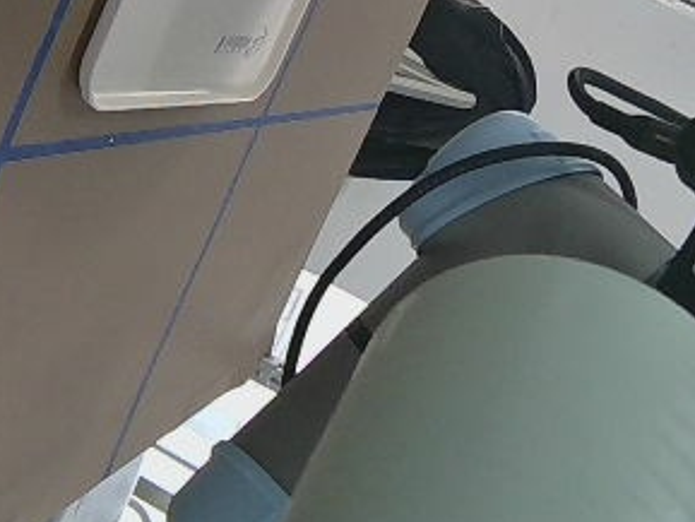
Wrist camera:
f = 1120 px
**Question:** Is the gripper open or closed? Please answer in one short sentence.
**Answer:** This cannot be determined, as no gripper jaws are clearly visible.

**Question:** Of the two, the spot at (518, 511) and the spot at pixel (227, 337), which is closest to the camera?
**Answer:** spot at (518, 511)

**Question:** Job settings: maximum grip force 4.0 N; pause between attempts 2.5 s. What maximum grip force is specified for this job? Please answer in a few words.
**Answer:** 4.0 N

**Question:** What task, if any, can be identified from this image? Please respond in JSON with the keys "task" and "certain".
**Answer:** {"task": "unclear; the camera views a brown surface marked with blue lines, with a pale tray-like object on it", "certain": false}

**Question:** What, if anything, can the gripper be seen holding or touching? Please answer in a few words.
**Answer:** Nothing that can be seen

